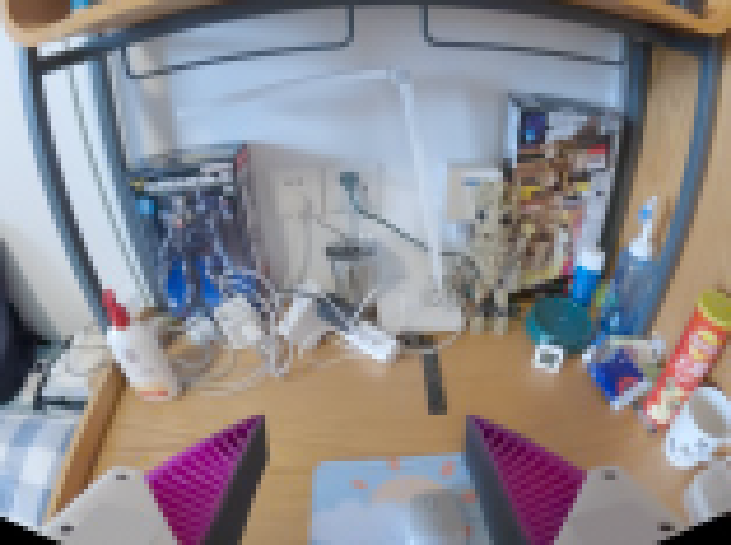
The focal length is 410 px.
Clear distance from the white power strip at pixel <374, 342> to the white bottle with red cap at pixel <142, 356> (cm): 27 cm
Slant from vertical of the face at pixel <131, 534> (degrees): 58°
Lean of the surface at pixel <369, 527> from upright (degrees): 89°
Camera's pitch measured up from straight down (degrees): 55°
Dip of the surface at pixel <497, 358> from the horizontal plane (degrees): 0°
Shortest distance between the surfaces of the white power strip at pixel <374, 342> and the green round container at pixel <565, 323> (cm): 22 cm
